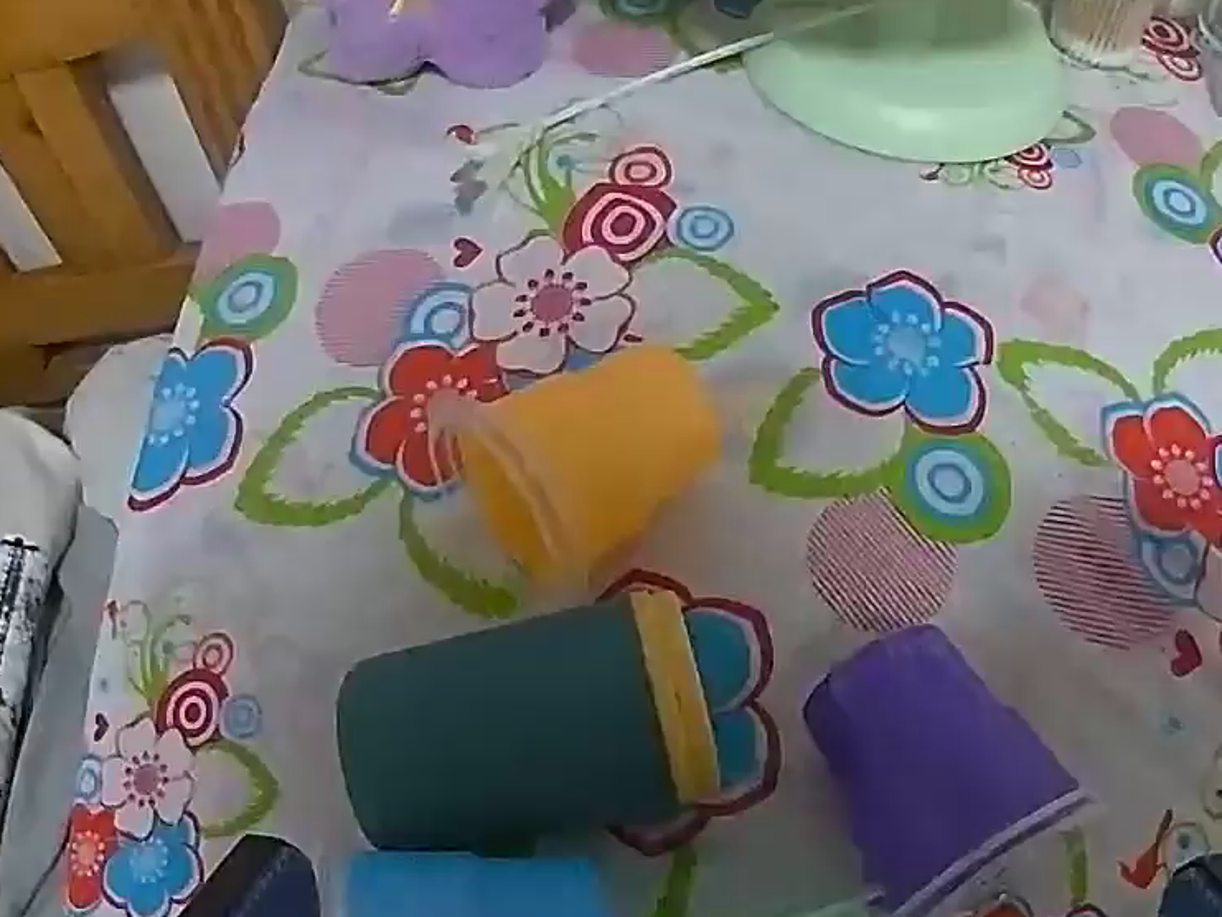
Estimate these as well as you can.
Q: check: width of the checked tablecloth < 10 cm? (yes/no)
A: The camera can't see the checked tablecloth from here.
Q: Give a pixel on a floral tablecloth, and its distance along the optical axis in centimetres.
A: (1054, 228), 46 cm
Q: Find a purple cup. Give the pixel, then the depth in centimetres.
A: (935, 764), 28 cm
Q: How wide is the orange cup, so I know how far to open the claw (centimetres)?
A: Somewhere near 7 cm.
